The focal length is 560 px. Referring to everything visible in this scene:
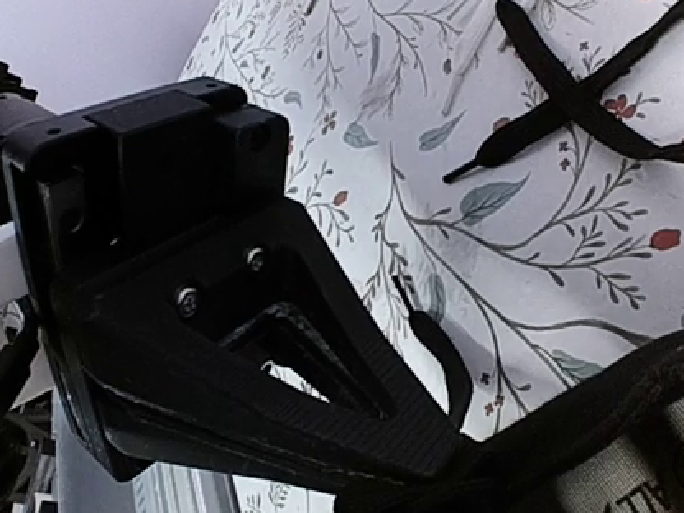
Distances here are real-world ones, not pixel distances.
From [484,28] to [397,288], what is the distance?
0.383 ft

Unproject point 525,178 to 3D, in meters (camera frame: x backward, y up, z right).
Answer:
(-0.187, 0.027, 0.064)

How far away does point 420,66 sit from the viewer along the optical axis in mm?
252

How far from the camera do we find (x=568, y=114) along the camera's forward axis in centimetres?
17.0

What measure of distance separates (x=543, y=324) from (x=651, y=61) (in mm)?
92

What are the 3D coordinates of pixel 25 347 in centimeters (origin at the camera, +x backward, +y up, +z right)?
(-11.8, -2.2, -7.5)

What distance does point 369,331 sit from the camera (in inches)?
5.02

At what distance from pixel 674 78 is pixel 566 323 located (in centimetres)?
8.3

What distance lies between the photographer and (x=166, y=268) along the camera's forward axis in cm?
11.9

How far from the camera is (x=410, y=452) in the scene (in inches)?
4.14

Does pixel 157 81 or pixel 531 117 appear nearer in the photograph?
pixel 531 117

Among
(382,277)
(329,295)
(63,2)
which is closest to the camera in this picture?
(329,295)

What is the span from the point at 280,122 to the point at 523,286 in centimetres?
9.5

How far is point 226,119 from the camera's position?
0.130m

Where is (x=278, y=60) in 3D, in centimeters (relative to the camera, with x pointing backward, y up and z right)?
(-39.4, 14.5, -4.7)

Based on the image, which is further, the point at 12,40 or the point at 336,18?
the point at 12,40

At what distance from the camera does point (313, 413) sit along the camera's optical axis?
107 millimetres

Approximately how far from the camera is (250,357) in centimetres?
14.1

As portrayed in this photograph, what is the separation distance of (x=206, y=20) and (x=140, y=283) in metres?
0.649

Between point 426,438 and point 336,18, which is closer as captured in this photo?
point 426,438

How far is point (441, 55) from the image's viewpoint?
0.789ft

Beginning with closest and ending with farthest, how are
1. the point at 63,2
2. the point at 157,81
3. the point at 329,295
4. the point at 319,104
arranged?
the point at 329,295
the point at 319,104
the point at 63,2
the point at 157,81

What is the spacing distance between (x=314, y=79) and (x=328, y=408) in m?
0.268
